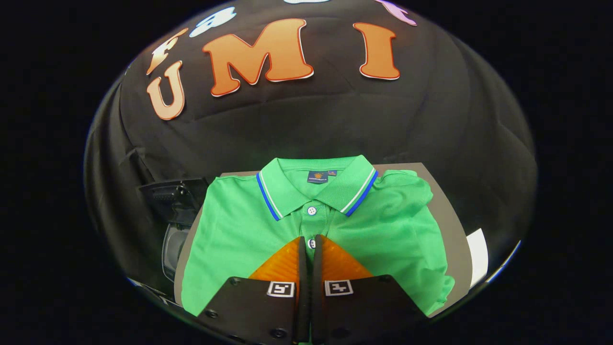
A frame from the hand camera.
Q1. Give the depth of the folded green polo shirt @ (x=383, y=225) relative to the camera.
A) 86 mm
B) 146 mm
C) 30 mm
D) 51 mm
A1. B) 146 mm

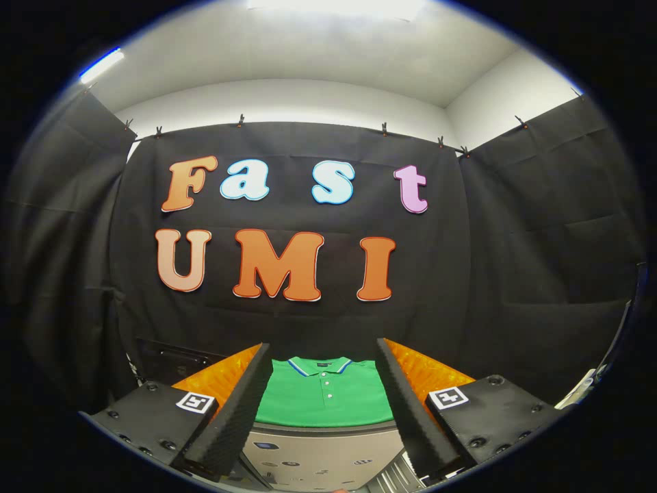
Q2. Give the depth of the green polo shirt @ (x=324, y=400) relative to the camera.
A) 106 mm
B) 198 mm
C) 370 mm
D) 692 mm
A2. C) 370 mm

